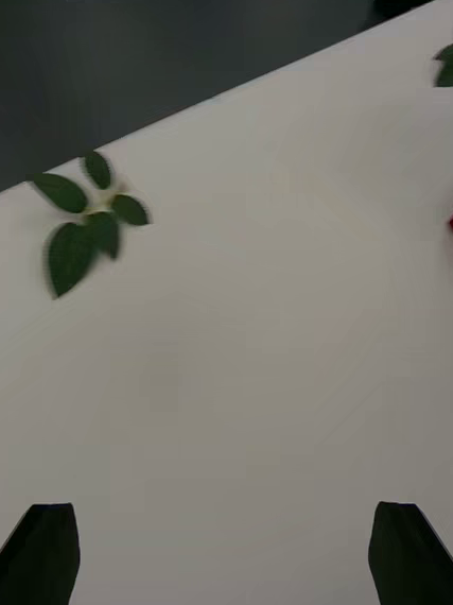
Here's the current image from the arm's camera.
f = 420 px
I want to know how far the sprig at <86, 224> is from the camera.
405 millimeters.
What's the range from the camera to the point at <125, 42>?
1908 millimeters.
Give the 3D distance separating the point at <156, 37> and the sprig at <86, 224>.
1939 millimeters.
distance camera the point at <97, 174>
417 millimeters.
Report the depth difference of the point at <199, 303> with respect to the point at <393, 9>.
-1644 millimeters.
